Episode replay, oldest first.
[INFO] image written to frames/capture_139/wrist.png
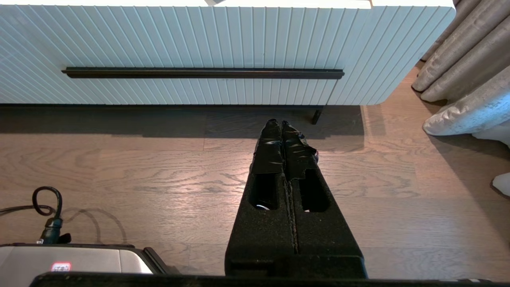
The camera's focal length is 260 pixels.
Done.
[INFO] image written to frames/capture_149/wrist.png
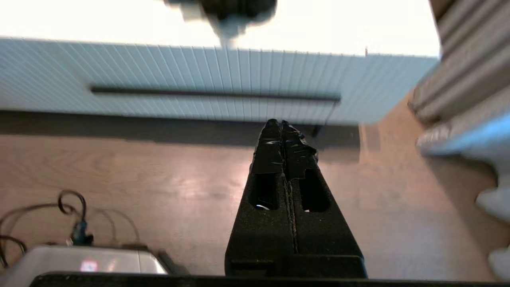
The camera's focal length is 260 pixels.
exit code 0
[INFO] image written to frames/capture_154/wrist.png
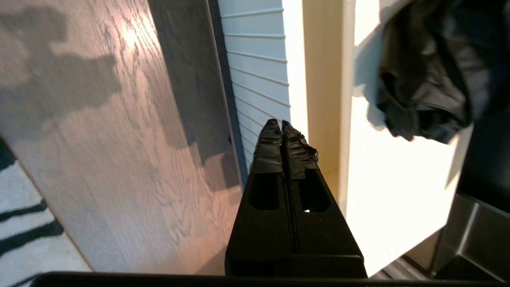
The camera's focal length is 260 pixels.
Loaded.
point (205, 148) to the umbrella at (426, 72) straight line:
54.7 cm
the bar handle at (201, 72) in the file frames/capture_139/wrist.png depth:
54.6 cm
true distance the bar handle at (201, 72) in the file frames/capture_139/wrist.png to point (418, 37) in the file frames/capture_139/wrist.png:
42.2 cm
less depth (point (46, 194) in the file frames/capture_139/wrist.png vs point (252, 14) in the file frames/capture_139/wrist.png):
point (252, 14) in the file frames/capture_139/wrist.png
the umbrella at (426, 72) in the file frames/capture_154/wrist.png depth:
23.0 cm
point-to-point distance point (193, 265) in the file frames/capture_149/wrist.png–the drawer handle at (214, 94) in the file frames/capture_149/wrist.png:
47.8 cm
